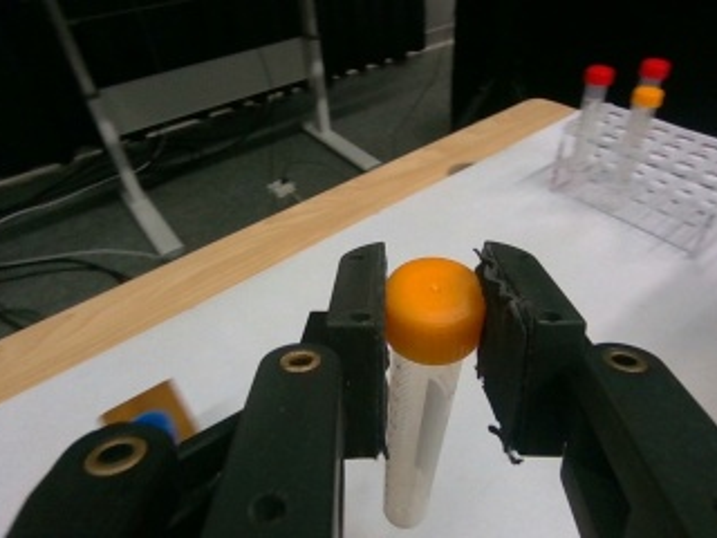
<question>How far is pixel (34,68) from where the picture was taken?</question>
<answer>1.73 meters.</answer>
<question>distance camera the white tube at pixel (422,415)</question>
<answer>0.12 meters.</answer>
<question>Tell me the distance from the viewpoint to pixel (644,108).</question>
<answer>0.40 meters.</answer>
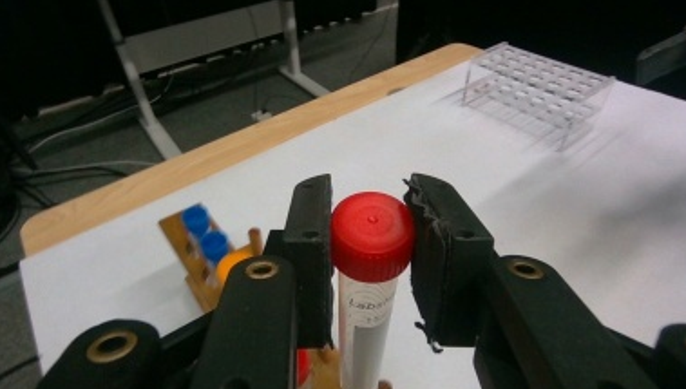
<question>How far is the red-capped tube at pixel (371,237) from where the picture was taken?</question>
<answer>0.09 meters.</answer>
<question>distance camera pixel (411,0)</question>
<answer>1.52 meters.</answer>
<question>Tell me the distance from the viewpoint to pixel (339,75).</question>
<answer>2.05 meters.</answer>
